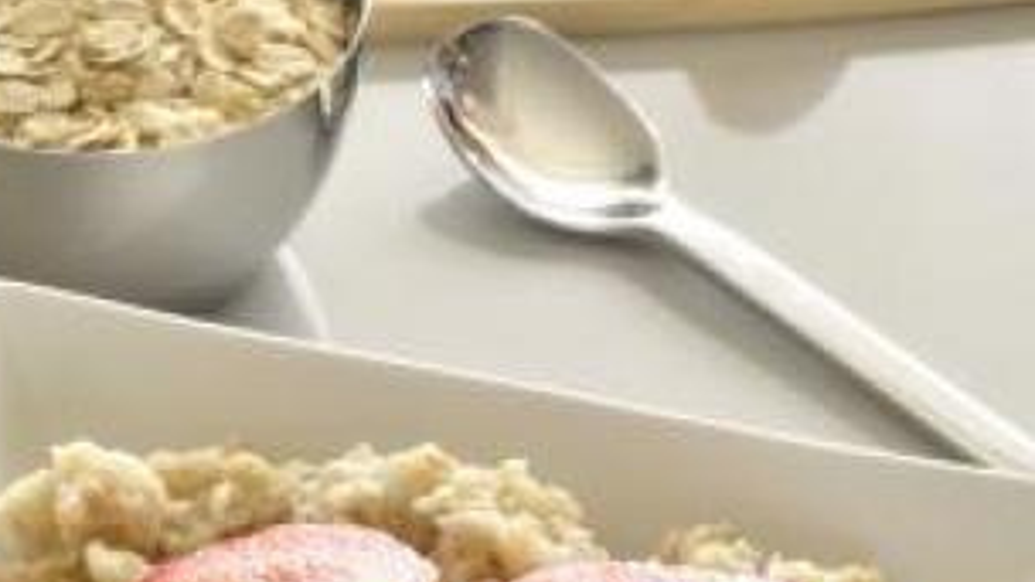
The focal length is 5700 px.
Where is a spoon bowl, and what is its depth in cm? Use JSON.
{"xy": [546, 127], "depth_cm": 85.8}
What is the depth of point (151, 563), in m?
0.72
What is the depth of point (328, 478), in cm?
73.6
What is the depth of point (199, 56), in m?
0.80
